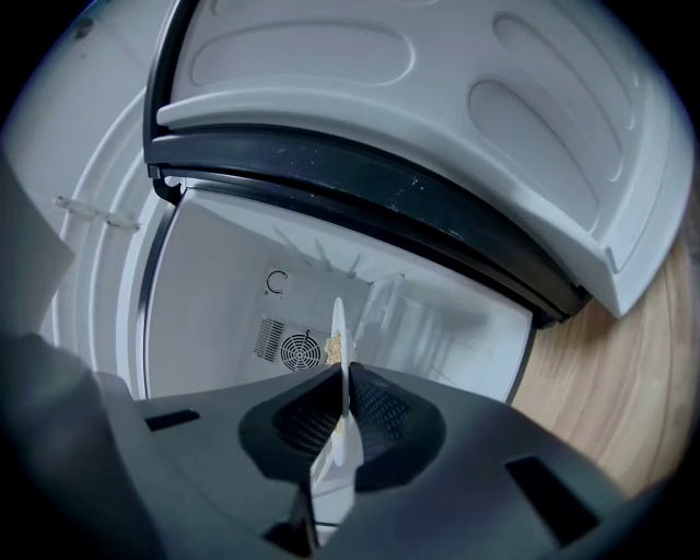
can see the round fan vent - True.
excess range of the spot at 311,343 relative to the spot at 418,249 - 0.189 metres.
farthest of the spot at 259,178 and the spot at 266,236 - The spot at 266,236.
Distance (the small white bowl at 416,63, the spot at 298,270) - Not visible.
